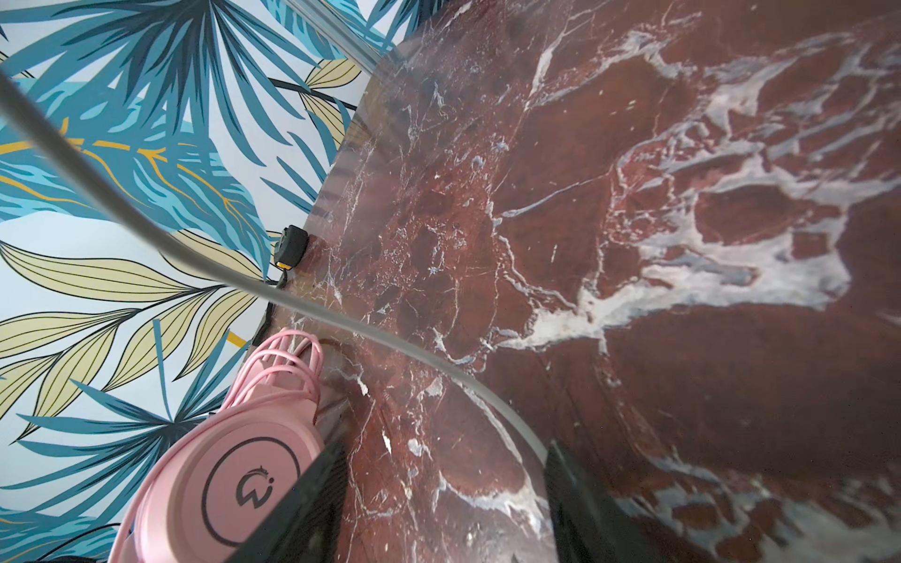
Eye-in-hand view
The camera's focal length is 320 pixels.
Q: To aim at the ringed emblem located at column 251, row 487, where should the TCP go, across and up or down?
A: Translate 11.2 cm left and 10.3 cm down.
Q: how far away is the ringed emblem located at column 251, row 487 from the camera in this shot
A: That's 18.9 cm.
